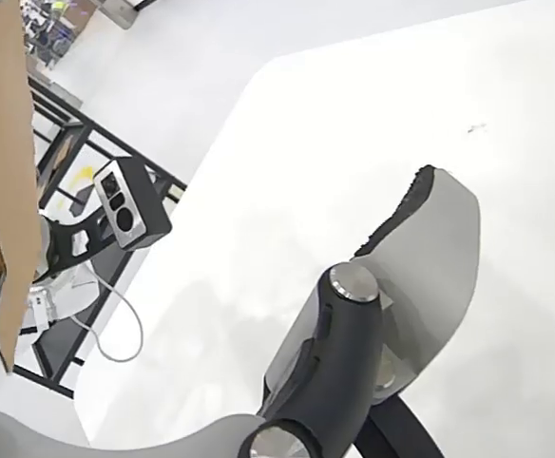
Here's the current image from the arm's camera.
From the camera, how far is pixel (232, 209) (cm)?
61.8 centimeters
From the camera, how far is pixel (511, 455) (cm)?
31.2 centimeters
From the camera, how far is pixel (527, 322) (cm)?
33.8 centimeters
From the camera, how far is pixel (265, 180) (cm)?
59.9 centimeters
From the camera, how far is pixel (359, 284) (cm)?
9.1 centimeters
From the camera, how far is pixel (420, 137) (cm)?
46.3 centimeters
